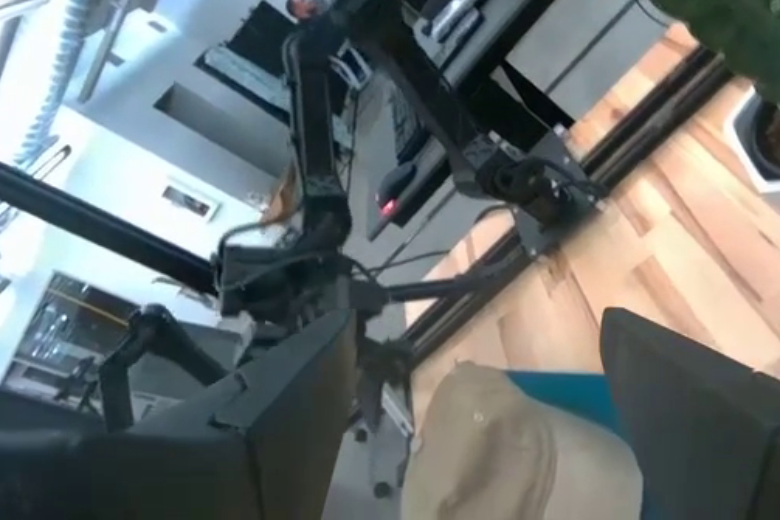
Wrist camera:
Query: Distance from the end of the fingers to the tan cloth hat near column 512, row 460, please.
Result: From the fingertips, the distance to the tan cloth hat near column 512, row 460 comes to 33.8 centimetres.
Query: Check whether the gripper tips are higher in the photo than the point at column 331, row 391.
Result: Yes.
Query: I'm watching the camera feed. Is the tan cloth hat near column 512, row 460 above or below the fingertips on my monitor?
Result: In the frame, the tan cloth hat near column 512, row 460 is below the fingertips.
